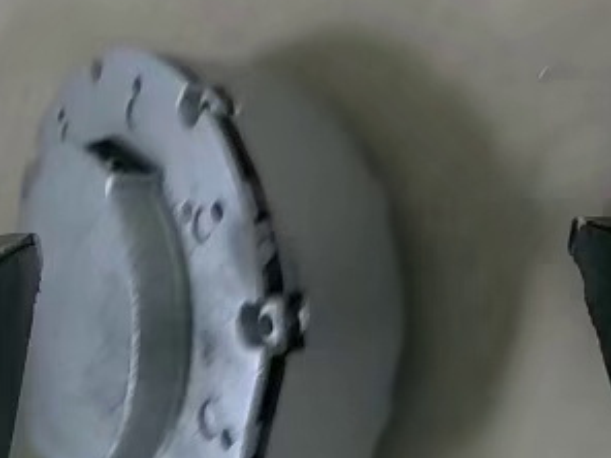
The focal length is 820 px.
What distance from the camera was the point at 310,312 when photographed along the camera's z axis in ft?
0.378

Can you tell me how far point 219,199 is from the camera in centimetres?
11.6

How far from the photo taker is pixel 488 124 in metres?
0.126

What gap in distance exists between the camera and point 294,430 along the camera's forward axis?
0.384ft

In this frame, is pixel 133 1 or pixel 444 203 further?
pixel 133 1

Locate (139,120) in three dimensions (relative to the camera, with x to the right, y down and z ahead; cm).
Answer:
(-2.7, -1.8, 12.9)

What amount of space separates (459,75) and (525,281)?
0.033 meters

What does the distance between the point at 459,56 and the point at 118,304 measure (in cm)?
6.5

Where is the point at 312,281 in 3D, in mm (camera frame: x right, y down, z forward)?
(1, 7, 117)

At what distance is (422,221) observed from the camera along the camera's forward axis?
0.135 m

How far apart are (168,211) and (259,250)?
0.063ft

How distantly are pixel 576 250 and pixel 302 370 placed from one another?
3.9 cm

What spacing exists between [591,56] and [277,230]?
0.049 metres

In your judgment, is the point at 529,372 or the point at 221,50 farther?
the point at 221,50

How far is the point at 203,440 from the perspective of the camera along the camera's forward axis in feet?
0.389

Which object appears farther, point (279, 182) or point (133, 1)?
point (133, 1)

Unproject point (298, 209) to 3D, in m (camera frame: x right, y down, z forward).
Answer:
(-0.001, -0.003, 0.117)

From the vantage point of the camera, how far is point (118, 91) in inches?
5.24

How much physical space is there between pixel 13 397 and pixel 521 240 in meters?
0.075

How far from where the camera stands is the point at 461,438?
134mm

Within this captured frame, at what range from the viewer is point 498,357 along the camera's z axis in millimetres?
128
